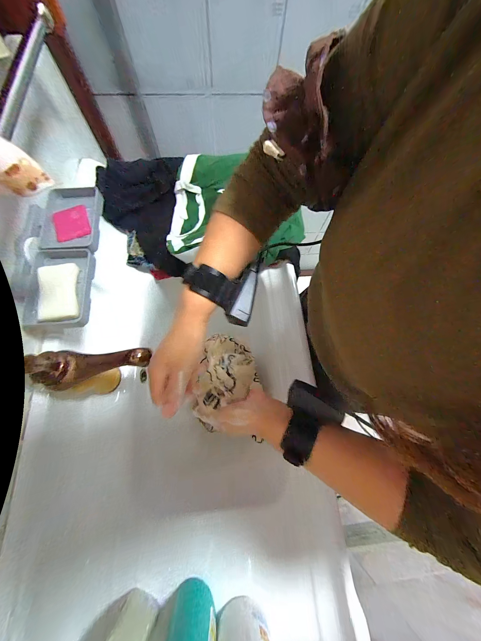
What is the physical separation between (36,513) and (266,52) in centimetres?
96.8

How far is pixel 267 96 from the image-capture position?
8.68 inches

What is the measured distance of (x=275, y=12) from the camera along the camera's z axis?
0.45m

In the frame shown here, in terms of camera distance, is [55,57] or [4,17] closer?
[4,17]

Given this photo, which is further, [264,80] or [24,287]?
[264,80]

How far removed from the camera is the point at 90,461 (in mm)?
411

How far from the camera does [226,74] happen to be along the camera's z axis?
1.746 ft

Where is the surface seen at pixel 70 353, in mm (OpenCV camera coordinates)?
(-263, 51, 356)

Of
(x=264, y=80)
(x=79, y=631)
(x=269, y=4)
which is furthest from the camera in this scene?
(x=264, y=80)

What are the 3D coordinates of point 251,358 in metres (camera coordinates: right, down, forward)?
(0.019, 0.069, 0.412)

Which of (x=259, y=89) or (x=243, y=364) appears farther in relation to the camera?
(x=259, y=89)

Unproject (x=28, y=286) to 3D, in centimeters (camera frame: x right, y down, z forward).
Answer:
(-32.5, -5.2, 35.2)

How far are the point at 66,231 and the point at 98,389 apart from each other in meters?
0.29

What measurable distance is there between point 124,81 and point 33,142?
250mm

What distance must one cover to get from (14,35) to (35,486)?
0.70m

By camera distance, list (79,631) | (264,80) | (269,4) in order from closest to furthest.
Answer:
(79,631) < (269,4) < (264,80)

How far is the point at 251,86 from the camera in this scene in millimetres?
564

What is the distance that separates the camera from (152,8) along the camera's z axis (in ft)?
1.41

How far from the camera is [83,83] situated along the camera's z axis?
0.52 metres

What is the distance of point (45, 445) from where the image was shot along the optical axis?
0.39 m

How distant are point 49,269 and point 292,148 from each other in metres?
0.39

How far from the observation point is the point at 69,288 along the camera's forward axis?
14.19 inches

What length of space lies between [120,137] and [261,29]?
1.493 feet
